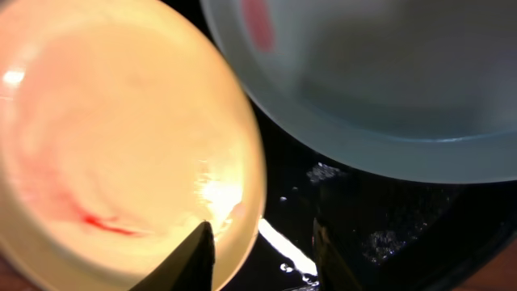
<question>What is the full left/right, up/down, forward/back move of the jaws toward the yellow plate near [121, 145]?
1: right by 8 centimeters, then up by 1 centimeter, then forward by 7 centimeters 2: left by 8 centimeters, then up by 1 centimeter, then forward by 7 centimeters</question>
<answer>2: left by 8 centimeters, then up by 1 centimeter, then forward by 7 centimeters</answer>
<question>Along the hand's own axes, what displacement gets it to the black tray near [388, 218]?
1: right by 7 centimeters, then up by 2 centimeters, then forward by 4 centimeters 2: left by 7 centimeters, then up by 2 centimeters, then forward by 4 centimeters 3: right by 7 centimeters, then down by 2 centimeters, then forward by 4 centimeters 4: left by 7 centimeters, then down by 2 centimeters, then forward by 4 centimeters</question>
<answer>3: right by 7 centimeters, then down by 2 centimeters, then forward by 4 centimeters</answer>
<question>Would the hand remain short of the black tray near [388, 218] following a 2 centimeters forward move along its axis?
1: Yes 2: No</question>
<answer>1: Yes</answer>
